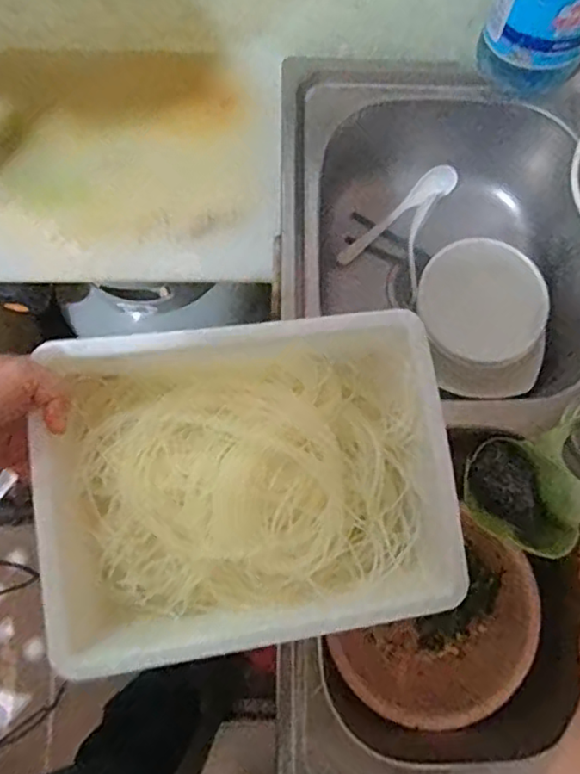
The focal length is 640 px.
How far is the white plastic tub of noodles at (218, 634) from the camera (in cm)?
51.2
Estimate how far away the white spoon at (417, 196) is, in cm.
84.2
